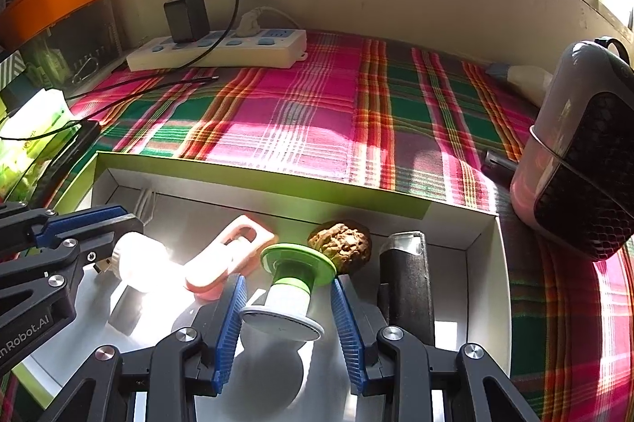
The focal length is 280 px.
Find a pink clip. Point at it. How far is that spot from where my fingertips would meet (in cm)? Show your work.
Where the fingertips would meet: at (287, 287), depth ≈ 12.9 cm
Pink clip: at (231, 253), depth ≈ 12.1 cm
Ahead = object depth − fingertip depth = 12.1 − 12.9 = -0.8 cm
Right of the fingertips ≈ -2.5 cm
Down from the fingertips ≈ -1.8 cm
Total distance = √(ahead² + right² + down²) = √((-0.8)² + (-2.5)² + (-1.8)²) = 3.2 cm
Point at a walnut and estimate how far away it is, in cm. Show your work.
Pixel: (344, 241)
Opposite edges: (323, 224), (365, 263)
Size in the image = √((365 − 323)² + (263 − 224)²) = 57 px
True size ≈ 2.6 cm
Distance from the camera = focal length × true size ÷ size in the image = 280 × 2.6 ÷ 57 = 12.8 cm
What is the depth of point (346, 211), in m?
0.135
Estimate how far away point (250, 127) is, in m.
0.209
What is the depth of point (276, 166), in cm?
18.1
